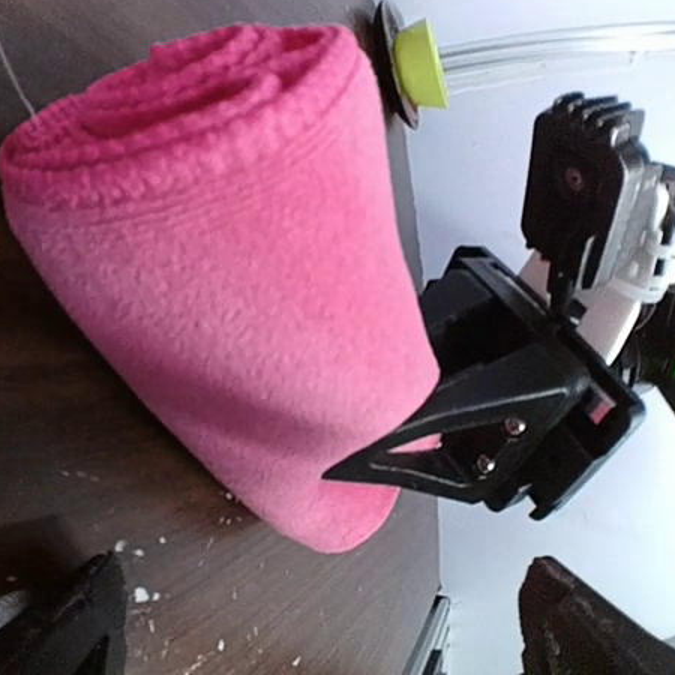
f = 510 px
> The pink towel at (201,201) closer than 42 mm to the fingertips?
no
